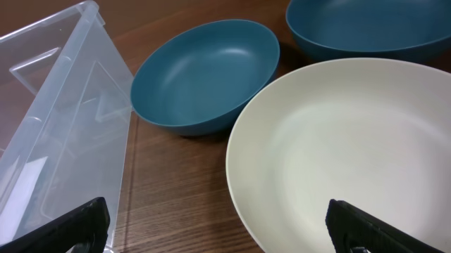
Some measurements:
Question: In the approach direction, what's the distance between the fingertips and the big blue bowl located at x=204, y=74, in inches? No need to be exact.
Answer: 11 inches

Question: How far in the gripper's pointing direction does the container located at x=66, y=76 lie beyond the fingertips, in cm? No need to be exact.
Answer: 13 centimetres

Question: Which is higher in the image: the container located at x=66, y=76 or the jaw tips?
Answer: the container located at x=66, y=76

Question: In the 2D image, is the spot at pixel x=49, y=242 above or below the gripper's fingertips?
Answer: below

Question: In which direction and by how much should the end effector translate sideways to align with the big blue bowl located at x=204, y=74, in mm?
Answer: 31 millimetres to the left

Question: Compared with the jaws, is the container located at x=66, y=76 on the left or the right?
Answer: left

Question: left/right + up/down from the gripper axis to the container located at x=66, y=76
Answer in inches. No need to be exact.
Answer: 6 inches to the left, 1 inch up

